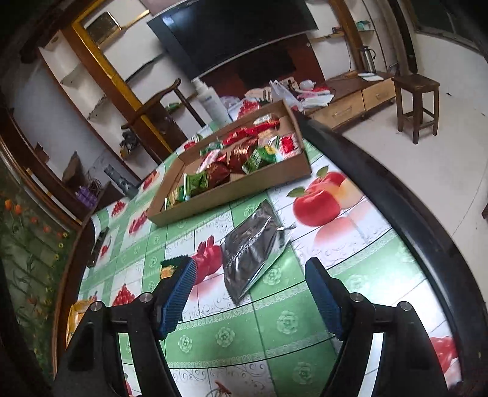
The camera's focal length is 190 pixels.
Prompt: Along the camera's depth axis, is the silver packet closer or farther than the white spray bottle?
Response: closer

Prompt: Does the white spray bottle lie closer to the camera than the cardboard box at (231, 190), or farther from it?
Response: farther

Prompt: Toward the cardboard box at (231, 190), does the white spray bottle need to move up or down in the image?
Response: down

